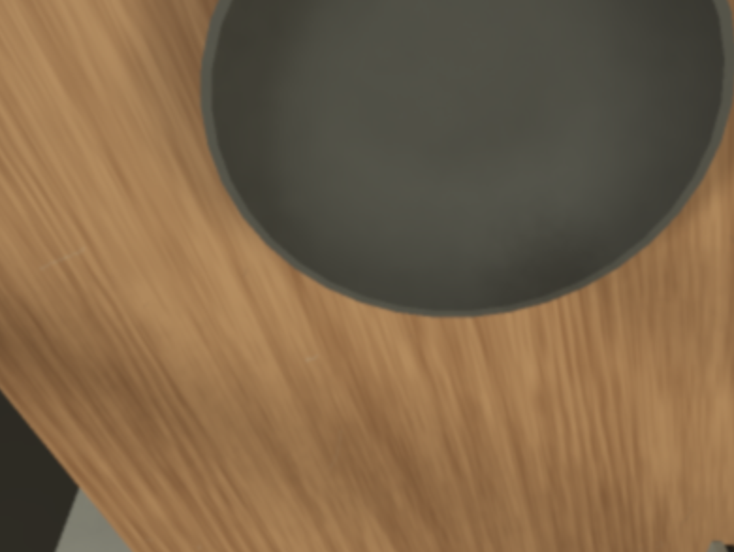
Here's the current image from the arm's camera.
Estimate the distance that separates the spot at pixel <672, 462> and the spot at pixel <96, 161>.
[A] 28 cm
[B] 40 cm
A
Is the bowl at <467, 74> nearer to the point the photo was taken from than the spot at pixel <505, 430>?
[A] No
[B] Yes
B
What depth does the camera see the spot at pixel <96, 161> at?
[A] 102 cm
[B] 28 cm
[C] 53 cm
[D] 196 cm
B
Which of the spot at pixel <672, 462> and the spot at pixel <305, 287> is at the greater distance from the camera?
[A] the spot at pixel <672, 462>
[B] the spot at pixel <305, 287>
A
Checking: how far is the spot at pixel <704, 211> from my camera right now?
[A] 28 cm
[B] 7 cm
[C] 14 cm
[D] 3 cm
A
